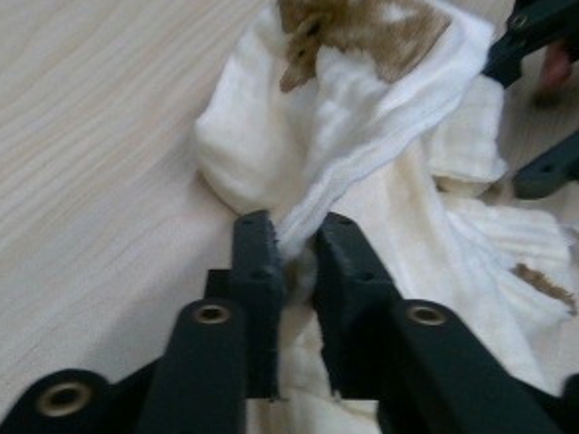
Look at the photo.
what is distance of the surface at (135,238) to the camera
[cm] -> 14.4 centimetres
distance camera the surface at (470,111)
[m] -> 0.158 metres
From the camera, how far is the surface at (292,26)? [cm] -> 13.2 centimetres
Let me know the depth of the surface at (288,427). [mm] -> 97 millimetres
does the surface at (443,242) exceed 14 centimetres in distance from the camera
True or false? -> false
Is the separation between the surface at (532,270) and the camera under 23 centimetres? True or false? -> true
